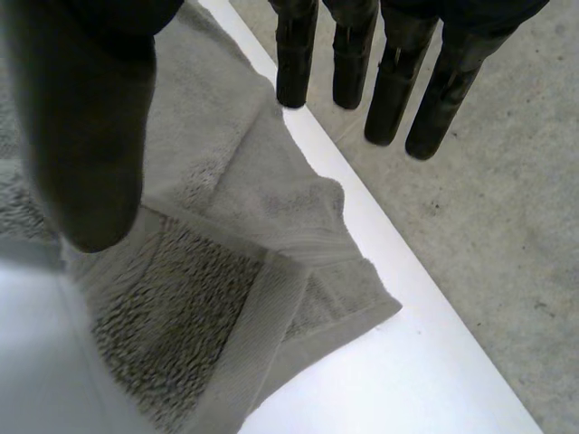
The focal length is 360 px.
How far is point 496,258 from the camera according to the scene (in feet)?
1.778

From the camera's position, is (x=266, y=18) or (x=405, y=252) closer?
(x=405, y=252)

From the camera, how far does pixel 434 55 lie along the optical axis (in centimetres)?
58.1

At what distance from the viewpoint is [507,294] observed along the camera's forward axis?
53.5 cm

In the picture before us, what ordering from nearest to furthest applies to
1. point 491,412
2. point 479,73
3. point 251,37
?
point 491,412
point 479,73
point 251,37

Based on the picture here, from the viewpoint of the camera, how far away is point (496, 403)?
45.9 centimetres

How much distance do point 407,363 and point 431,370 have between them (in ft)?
0.160

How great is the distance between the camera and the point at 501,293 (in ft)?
1.770

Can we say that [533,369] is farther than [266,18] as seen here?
No

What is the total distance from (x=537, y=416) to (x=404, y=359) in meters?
0.333

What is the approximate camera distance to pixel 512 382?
53.4 centimetres

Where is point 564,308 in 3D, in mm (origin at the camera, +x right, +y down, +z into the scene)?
(392, 134, 497)

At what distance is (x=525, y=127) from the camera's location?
1.695 feet

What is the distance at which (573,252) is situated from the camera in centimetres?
49.0

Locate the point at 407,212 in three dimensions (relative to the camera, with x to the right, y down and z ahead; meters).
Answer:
(0.209, -0.003, 0.615)

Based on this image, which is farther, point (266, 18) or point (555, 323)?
point (266, 18)

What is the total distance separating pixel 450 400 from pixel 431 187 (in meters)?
0.333

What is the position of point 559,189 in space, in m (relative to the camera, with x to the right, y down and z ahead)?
(0.384, -0.035, 0.497)

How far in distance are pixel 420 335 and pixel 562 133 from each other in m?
0.351

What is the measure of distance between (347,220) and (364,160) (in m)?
0.202

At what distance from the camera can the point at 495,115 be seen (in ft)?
1.763

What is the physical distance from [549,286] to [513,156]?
19.4 cm

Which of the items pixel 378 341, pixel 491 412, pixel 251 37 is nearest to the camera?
pixel 378 341
